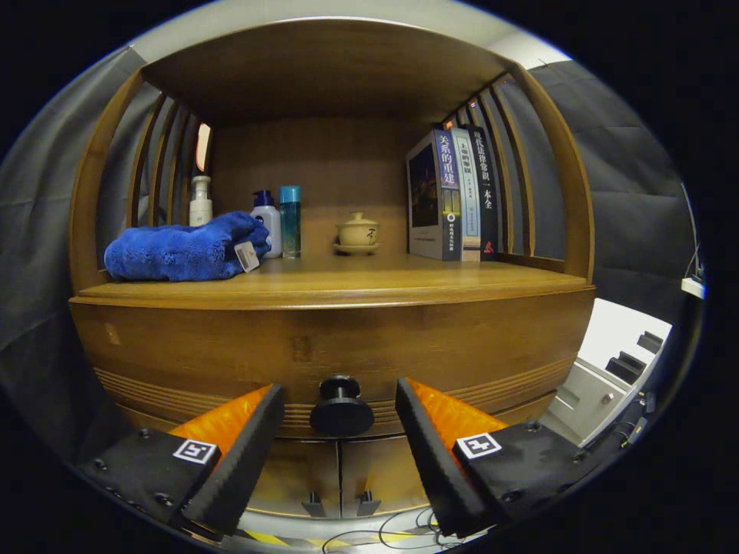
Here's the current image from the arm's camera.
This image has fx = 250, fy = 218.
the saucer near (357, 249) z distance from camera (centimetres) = 47
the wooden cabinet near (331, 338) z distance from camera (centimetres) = 17
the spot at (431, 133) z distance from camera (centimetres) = 36
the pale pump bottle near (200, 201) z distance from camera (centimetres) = 38
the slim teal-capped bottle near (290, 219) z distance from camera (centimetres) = 44
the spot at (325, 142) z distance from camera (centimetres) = 50
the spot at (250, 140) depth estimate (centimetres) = 47
